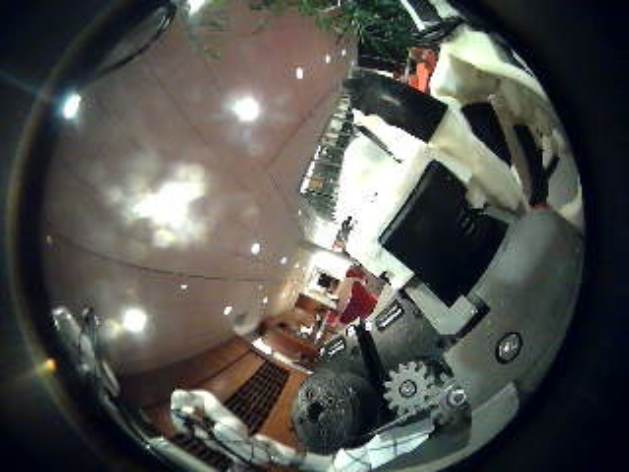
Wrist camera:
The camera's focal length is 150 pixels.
(1) Checking: how far is the surface at (234, 349) from the surface at (270, 323)?
1. 3.4ft 2. 7.1ft
Solution: 2
(2) Given the surface at (201, 201) and the surface at (234, 349), return the one farther from the camera.
1. the surface at (201, 201) 2. the surface at (234, 349)
Solution: 2
(3) the surface at (223, 187) vs the surface at (256, 351), which is further away
1. the surface at (256, 351) 2. the surface at (223, 187)
Solution: 1
(4) nearer the camera? the surface at (195, 335) or the surface at (270, 323)
1. the surface at (270, 323) 2. the surface at (195, 335)
Solution: 2
(5) Please report the distance between the lens and the surface at (203, 280).
1. 26.2ft 2. 13.9ft 3. 4.0ft 4. 7.4ft
Solution: 4
